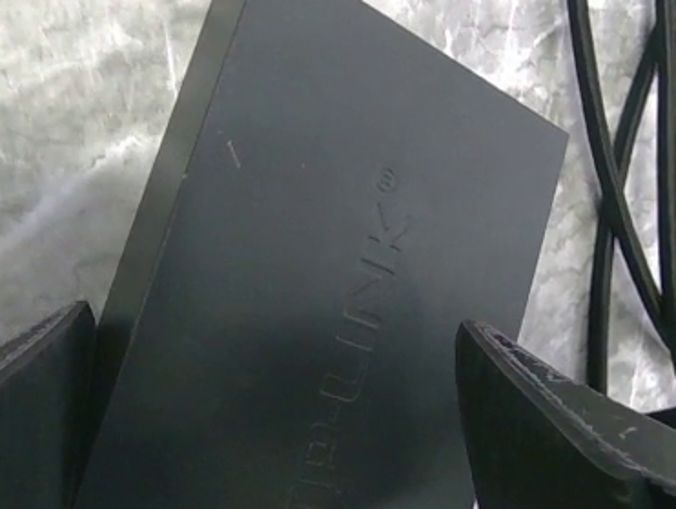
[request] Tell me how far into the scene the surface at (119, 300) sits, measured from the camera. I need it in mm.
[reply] around 139 millimetres
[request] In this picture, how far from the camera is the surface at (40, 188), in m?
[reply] around 0.145 metres
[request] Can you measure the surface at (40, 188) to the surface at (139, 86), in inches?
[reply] around 1.2 inches
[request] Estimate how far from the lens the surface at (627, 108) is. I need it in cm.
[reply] around 26.3 centimetres
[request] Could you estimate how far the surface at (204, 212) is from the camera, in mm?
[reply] around 133 millimetres
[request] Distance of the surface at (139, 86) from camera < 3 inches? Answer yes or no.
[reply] no
